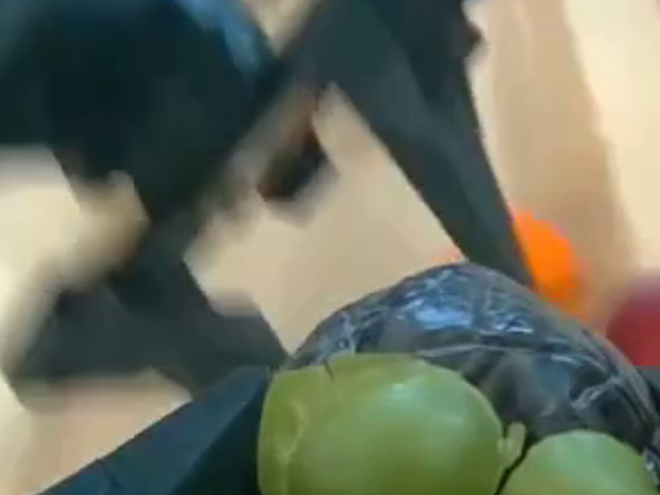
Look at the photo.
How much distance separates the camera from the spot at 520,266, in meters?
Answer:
about 0.163 m
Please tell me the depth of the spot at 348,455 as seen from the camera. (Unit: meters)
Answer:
about 0.076 m
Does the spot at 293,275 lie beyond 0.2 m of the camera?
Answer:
yep
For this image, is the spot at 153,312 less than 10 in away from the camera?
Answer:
yep
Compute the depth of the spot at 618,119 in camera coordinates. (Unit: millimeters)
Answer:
about 294 mm
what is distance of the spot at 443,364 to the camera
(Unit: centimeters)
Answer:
about 8.5 cm
